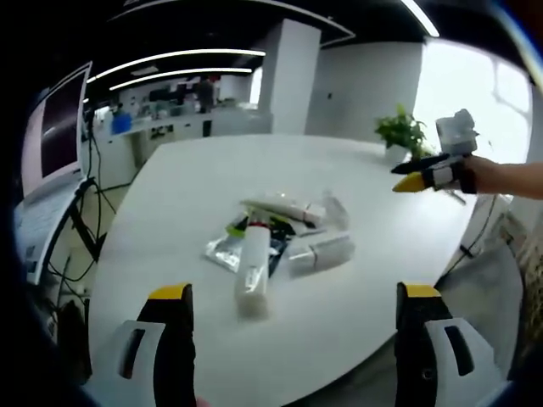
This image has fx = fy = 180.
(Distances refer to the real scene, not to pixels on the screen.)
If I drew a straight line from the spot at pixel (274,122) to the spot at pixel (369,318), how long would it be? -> Roughly 2853 mm
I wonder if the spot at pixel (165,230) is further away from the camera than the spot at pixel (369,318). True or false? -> True
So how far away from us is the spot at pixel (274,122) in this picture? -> Roughly 2597 mm
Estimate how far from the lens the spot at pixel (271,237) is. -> Roughly 316 mm
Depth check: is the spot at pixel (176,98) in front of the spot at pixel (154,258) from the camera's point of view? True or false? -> False
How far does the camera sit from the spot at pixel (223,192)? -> Roughly 429 mm
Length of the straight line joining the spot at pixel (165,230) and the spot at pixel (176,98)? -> Roughly 4925 mm
